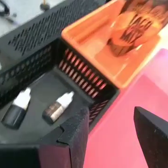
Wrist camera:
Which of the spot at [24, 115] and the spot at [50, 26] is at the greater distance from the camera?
the spot at [50, 26]
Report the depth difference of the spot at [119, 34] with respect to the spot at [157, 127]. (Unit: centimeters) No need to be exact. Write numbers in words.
eighteen centimetres
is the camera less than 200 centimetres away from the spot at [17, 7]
yes
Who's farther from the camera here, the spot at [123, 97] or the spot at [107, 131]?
the spot at [123, 97]
